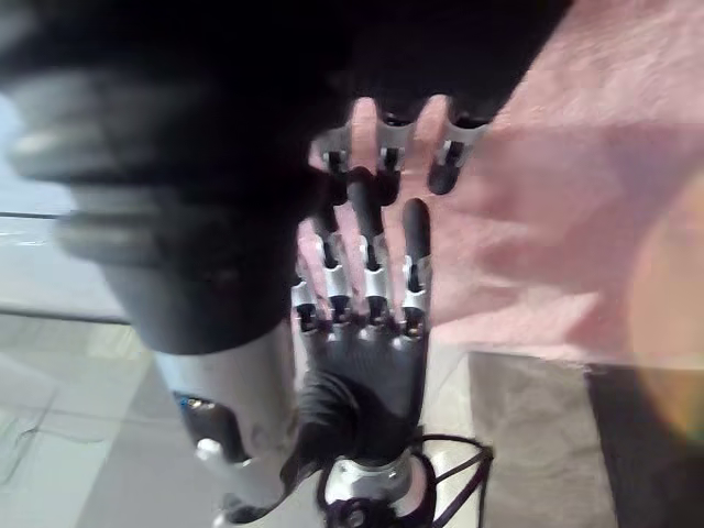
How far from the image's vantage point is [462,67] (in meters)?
0.066

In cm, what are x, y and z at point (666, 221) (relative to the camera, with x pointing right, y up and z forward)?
(24.4, 4.1, 24.7)

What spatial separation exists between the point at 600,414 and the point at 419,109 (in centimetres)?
47.5

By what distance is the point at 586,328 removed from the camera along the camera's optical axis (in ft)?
1.282

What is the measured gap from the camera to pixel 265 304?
7.3 centimetres

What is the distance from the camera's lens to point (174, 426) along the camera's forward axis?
71.3 cm

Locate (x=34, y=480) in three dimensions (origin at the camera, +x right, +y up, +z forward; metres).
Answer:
(-0.646, -0.429, 0.674)

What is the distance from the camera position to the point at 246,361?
7.8cm

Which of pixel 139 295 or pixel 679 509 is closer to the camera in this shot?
pixel 139 295

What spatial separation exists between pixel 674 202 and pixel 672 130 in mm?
74

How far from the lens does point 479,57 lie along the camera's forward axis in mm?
64

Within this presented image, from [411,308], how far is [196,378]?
0.148m

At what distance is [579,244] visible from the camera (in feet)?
0.908

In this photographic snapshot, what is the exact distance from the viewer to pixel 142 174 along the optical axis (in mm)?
57

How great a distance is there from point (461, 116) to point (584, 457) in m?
0.454

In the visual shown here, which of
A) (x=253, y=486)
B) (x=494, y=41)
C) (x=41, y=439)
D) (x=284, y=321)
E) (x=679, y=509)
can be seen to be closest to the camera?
(x=494, y=41)

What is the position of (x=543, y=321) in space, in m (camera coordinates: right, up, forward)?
(0.241, -0.055, 0.396)

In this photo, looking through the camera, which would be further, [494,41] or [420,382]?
[420,382]

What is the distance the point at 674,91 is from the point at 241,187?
9.21 inches

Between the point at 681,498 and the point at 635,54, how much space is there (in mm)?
473

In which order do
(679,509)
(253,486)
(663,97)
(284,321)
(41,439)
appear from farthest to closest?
(41,439), (679,509), (663,97), (253,486), (284,321)

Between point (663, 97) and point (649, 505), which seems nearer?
point (663, 97)

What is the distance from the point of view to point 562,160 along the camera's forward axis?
0.208 m
